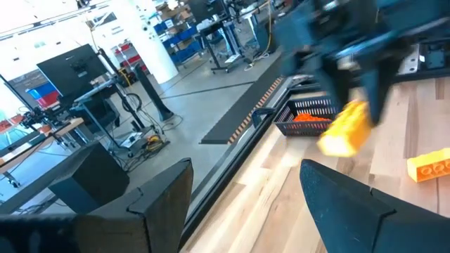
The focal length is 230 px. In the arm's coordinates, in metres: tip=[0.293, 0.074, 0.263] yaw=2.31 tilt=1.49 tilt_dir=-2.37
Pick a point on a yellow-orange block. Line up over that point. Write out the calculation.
Yellow-orange block: pixel (342, 139)
Where the gripper would land: below the image
Gap right in the image ≈ 0.083 m
Gap up in the image ≈ 0.109 m
Image right, in the arm's axes = (cos(yaw), sin(yaw)) = (cos(2.31), sin(2.31)) = (-0.674, 0.739)
Image up, in the arm's axes = (-sin(yaw), cos(yaw)) = (-0.739, -0.674)
Move = gap right × image right + gap up × image up = 0.083 × (-0.674, 0.739) + 0.109 × (-0.739, -0.674) = (-0.136, -0.012) m
New position = tip + move = (0.293, 0.074) + (-0.136, -0.012) = (0.157, 0.062) m
Length of the move = √((-0.136)² + (-0.012)²) = 0.137 m
Lined up before the move (within 0.02 m)? 0.137 ≥ 0.02, so no
